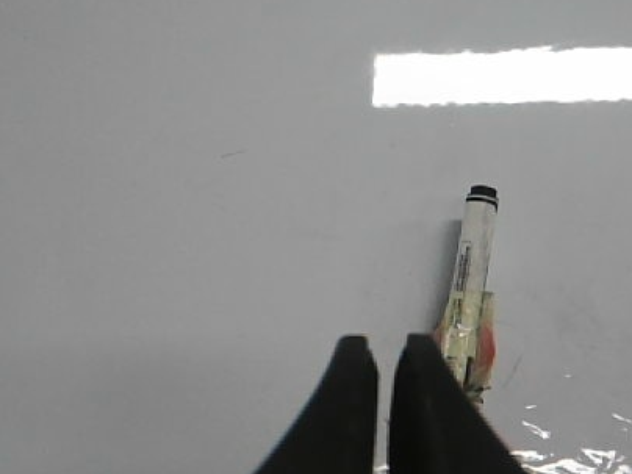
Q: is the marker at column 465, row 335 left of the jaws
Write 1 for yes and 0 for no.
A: 0
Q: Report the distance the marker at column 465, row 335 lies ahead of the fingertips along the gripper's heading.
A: About 18.9cm.
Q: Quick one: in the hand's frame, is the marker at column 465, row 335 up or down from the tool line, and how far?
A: Down by 11.1cm.
